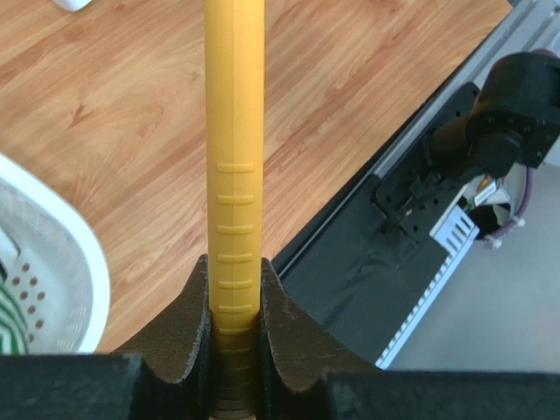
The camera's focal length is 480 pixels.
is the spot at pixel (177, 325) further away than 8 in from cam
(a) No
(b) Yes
(a) No
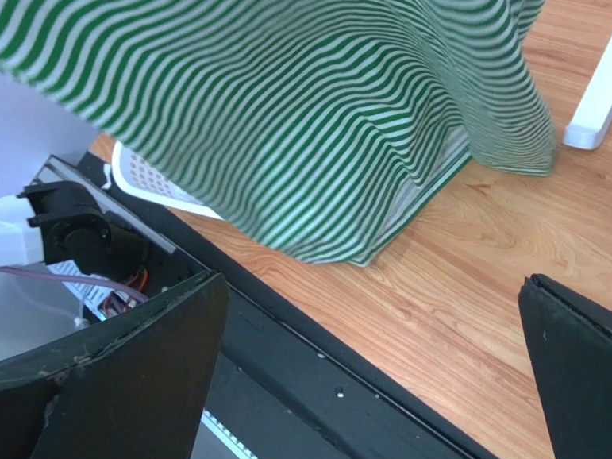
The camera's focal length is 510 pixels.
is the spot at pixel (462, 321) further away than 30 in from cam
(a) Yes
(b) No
(b) No
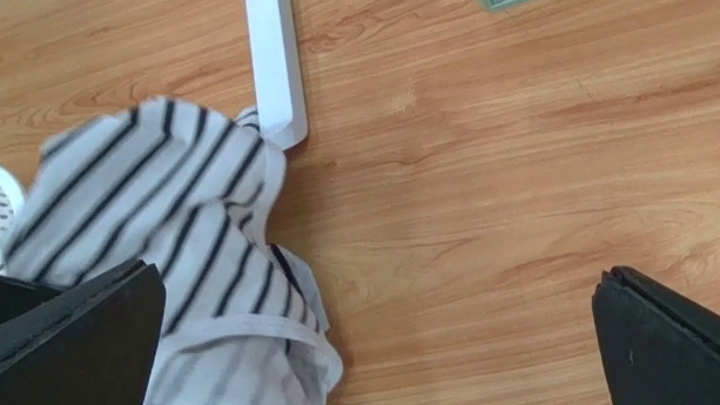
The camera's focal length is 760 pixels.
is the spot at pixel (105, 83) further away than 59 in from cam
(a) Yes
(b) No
(b) No
